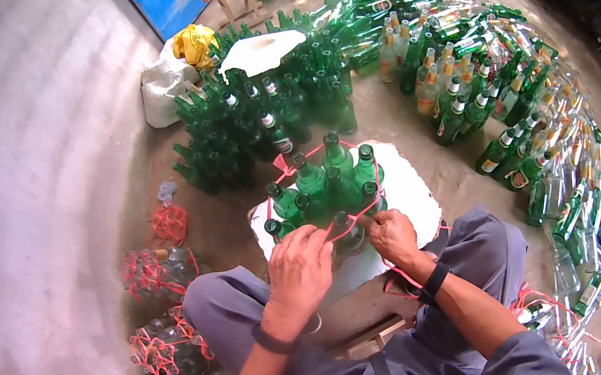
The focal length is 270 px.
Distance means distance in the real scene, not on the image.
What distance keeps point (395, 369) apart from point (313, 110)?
878 mm

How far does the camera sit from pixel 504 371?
0.205 metres

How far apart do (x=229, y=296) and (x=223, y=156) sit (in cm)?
54.7

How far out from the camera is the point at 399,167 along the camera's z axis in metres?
0.683

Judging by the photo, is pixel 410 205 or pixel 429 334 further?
pixel 410 205

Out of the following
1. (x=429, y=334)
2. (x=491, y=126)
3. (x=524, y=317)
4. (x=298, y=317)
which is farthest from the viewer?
(x=491, y=126)

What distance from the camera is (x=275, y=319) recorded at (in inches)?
12.97

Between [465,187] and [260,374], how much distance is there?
846 millimetres

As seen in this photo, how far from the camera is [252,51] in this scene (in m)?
0.851

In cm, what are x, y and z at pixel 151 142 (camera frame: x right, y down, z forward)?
(-75.6, -24.0, 122.2)

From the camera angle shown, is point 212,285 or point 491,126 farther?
point 491,126

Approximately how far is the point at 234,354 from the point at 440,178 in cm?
80.5

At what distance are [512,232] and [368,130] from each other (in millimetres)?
705

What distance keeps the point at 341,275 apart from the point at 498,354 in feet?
1.411

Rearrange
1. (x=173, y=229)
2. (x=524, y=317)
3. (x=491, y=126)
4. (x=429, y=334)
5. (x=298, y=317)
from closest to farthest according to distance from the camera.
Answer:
(x=298, y=317) → (x=429, y=334) → (x=524, y=317) → (x=491, y=126) → (x=173, y=229)

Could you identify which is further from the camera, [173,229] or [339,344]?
[173,229]

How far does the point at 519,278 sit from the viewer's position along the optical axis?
0.304m

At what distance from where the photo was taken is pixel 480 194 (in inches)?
31.38

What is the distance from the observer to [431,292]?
1.126 feet

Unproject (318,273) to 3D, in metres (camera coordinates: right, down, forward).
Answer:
(0.024, 0.116, 0.352)

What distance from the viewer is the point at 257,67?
85.6 cm

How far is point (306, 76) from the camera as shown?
916mm

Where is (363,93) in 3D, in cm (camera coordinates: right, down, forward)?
(25.1, -39.0, 105.1)
